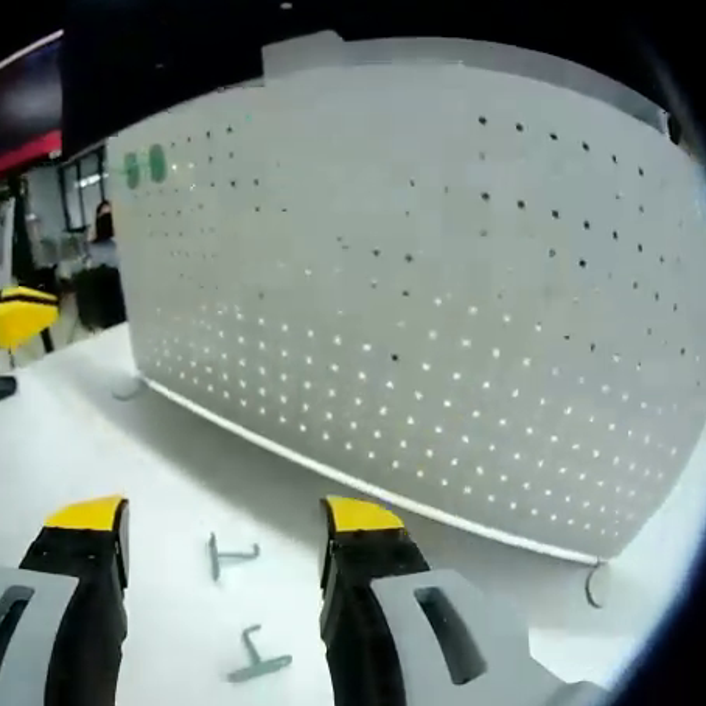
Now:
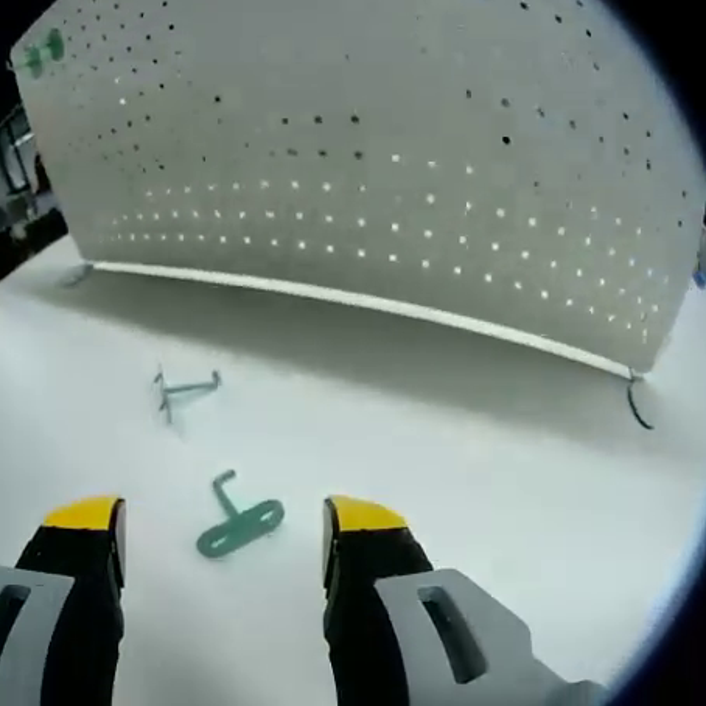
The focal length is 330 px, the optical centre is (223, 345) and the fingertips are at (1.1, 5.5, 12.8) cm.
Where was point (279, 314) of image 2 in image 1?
[306, 491]
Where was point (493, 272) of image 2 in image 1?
[485, 466]
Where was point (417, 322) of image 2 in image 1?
[410, 514]
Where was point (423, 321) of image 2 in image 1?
[415, 513]
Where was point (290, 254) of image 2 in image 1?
[317, 425]
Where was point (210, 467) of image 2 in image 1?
[242, 621]
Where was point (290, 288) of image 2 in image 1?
[312, 462]
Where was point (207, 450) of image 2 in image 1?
[240, 607]
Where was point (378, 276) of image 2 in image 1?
[385, 461]
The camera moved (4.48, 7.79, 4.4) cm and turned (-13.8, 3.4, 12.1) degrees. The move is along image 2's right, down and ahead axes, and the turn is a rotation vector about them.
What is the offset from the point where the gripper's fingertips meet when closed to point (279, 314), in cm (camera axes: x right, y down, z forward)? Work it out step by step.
Same point in image 1: (306, 491)
Lens distortion: too large to triangulate
Depth by eye ~ 27.0 cm
Right of the camera = (x - centre x) * depth / focal length = (279 - 223) * 27.0 / 330 = 4.6 cm
Down from the camera = (y - centre y) * depth / focal length = (314 - 345) * 27.0 / 330 = -2.5 cm
From the fingertips = (right, down, depth) - fingertips = (4.6, -2.5, 27.0) - (1.1, 5.5, 12.8) = (3.5, -8.0, 14.2) cm
If I closed now, would that point be between the fingertips? no
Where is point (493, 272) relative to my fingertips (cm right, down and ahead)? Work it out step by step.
Same point in image 1: (485, 466)
Lens distortion: too large to triangulate
Depth by eye ~ 17.1 cm
Right of the camera ~ 19.2 cm
Down from the camera ~ -5.2 cm
From the fingertips = (right, down, depth) - fingertips = (19.2, -5.2, 17.1) - (1.1, 5.5, 12.8) = (18.1, -10.7, 4.3) cm
If I closed now, would that point be between the fingertips? no
